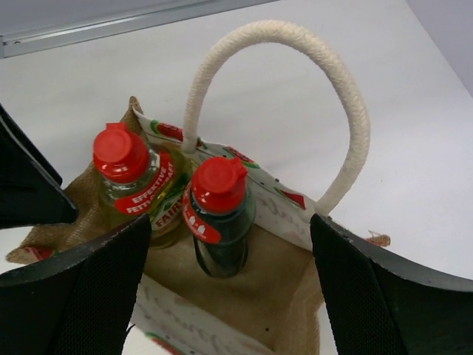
width check, the red cap near column 120, row 151 vs 0.7 inches: is it wider
(yes/no)
Yes.

Which of these two is further from the camera: the red cap near column 120, row 151, the canvas bag? Answer in a sentence.
The canvas bag is the farther one.

